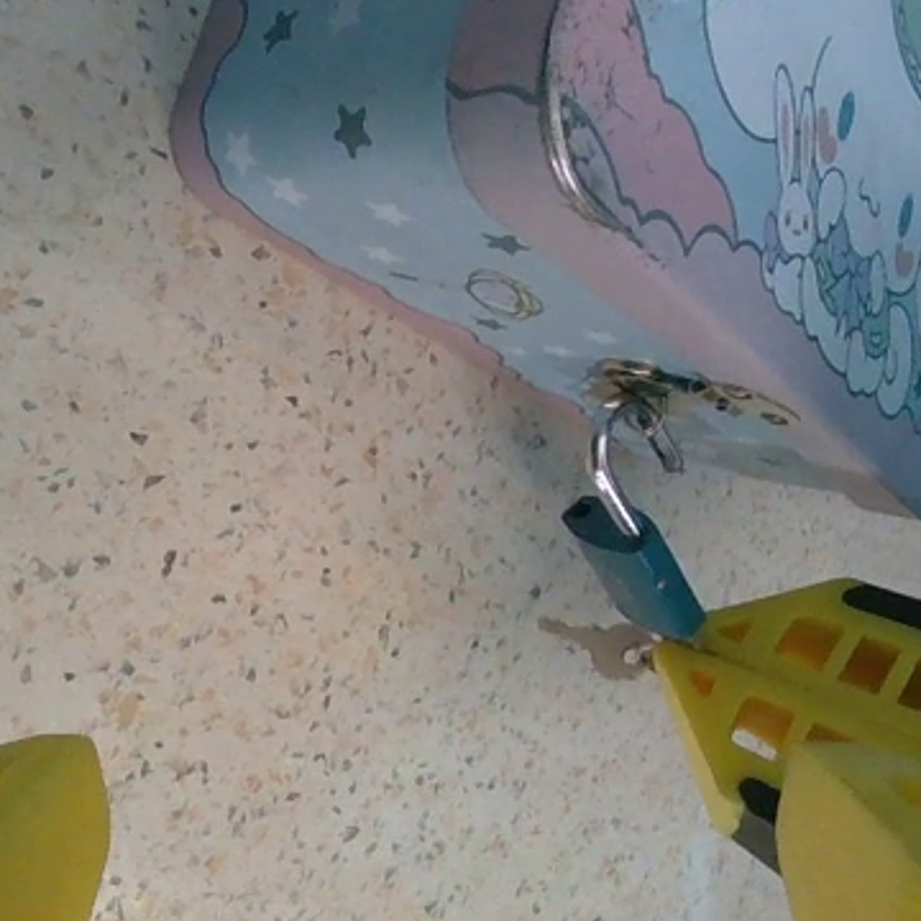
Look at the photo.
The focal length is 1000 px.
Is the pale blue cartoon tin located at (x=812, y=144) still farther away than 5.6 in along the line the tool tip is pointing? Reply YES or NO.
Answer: NO
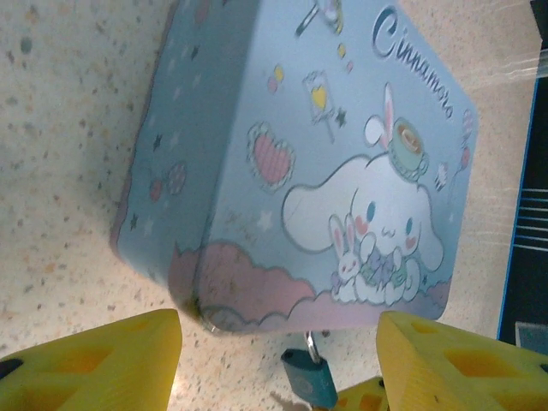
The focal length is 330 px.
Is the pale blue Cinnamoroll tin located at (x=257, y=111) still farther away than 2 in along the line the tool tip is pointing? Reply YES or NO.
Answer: NO
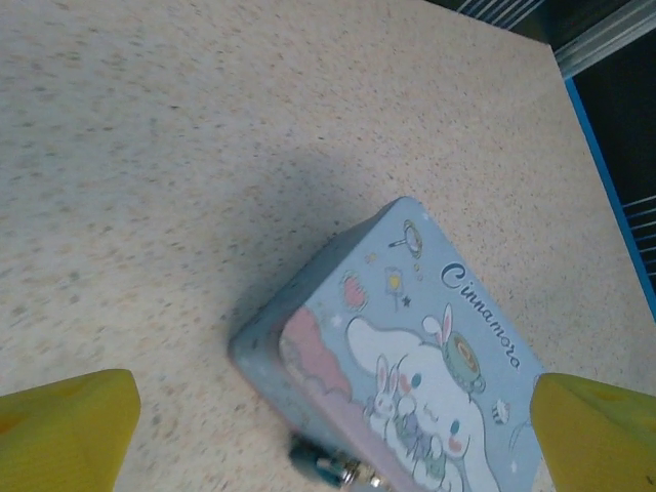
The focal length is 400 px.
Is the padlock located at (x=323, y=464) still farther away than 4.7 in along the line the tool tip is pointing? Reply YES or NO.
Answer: NO
